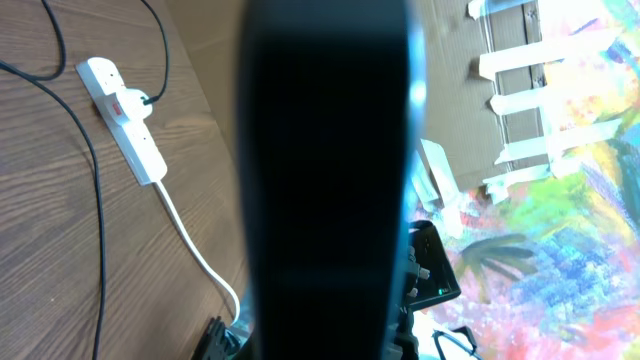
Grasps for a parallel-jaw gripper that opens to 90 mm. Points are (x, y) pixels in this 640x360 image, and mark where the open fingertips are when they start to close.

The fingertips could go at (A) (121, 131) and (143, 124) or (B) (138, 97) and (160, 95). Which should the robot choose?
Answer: B

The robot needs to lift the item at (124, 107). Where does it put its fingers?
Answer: [[139, 74], [161, 116]]

